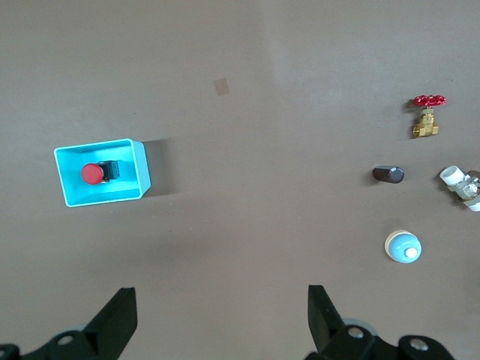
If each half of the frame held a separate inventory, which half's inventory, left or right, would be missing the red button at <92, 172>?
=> right
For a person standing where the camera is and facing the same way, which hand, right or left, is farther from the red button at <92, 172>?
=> right
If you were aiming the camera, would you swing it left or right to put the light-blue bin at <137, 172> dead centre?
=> left
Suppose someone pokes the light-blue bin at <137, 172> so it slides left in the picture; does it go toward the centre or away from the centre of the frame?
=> away from the centre
